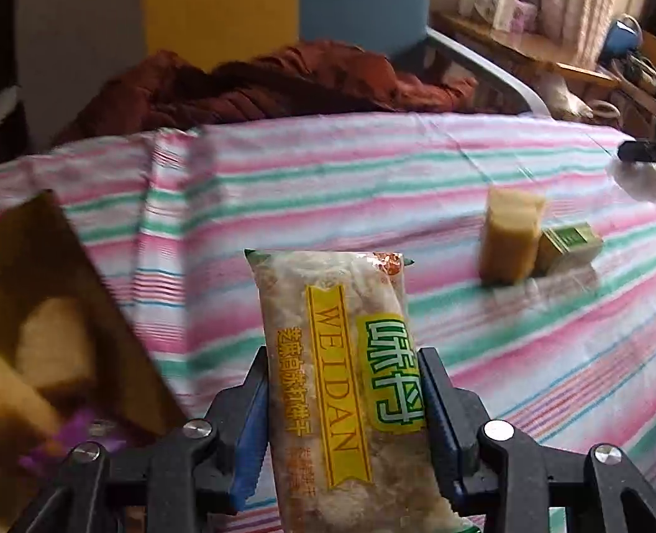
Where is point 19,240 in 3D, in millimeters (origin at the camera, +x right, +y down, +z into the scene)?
(-270, -20, 253)

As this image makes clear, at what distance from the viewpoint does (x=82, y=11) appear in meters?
0.623

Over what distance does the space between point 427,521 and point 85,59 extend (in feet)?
3.431

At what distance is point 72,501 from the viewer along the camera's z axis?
5.2 cm

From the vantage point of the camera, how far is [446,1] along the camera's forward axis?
112.5 centimetres

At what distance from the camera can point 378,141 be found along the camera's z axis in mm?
427

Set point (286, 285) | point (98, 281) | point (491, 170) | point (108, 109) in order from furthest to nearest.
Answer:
point (108, 109), point (491, 170), point (98, 281), point (286, 285)

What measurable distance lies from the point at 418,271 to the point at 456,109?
45.7 centimetres

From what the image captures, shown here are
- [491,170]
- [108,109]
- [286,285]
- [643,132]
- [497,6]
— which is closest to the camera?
[286,285]

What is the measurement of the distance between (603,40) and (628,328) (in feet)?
5.682

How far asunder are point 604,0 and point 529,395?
171.5 centimetres

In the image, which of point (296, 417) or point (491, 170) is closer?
point (296, 417)

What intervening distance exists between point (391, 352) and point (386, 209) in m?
0.255

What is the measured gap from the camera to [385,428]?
0.090m

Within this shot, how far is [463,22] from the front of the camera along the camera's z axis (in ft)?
3.359

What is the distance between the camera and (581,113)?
0.971 meters

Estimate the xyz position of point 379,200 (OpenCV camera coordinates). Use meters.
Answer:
(0.047, -0.061, 0.349)

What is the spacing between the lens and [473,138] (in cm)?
46.0

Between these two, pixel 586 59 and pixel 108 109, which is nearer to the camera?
pixel 108 109

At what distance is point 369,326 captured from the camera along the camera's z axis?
10.6cm

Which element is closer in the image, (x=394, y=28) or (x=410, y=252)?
(x=410, y=252)

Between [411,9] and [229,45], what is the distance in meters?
0.498

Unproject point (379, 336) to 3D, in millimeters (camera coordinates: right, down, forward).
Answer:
(14, 19, 104)
